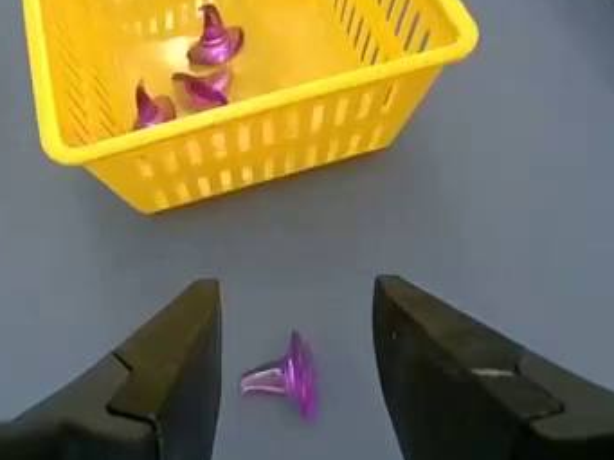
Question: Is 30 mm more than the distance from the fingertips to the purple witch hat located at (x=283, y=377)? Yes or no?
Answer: no

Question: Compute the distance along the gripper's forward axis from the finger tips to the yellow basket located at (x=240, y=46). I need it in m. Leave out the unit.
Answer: 0.14

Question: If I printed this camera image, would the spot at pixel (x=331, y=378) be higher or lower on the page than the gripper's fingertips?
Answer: lower

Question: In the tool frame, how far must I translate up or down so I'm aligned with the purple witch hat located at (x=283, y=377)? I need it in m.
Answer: 0.05 down

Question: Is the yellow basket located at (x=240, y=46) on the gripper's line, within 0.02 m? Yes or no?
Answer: no

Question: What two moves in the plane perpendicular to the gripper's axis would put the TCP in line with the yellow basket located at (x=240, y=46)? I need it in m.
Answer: 0.01 left and 0.04 up

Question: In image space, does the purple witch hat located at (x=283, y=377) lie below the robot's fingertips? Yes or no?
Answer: yes

